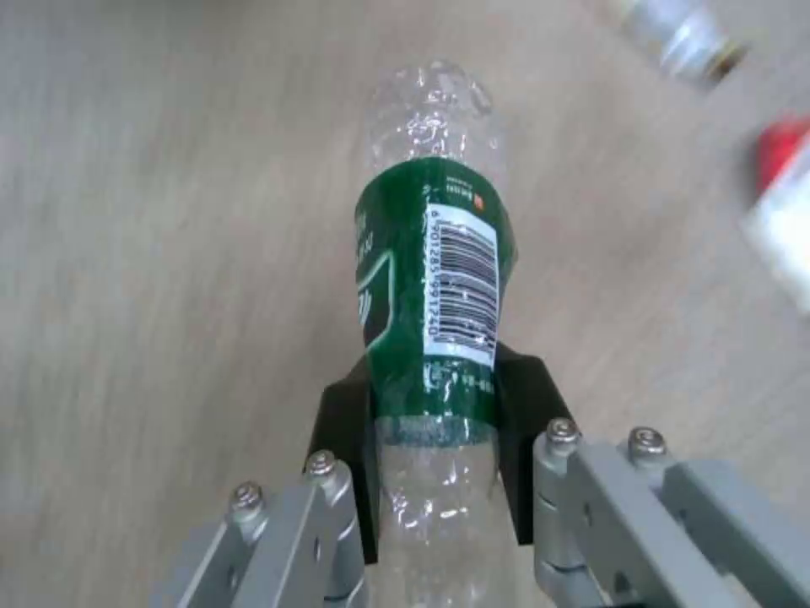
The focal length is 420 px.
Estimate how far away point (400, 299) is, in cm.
10.5
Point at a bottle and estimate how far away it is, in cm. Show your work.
Location: (434, 233)
Opposite edges: (364, 337), (495, 333)
Apparent size = √((495 − 364)² + (337 − 333)²) = 131 px
Real size ≈ 3.4 cm
Distance = focal length × real size ÷ apparent size = 420 × 3.4 ÷ 131 = 10.9 cm
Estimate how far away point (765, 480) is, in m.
0.224
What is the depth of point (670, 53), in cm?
36.0
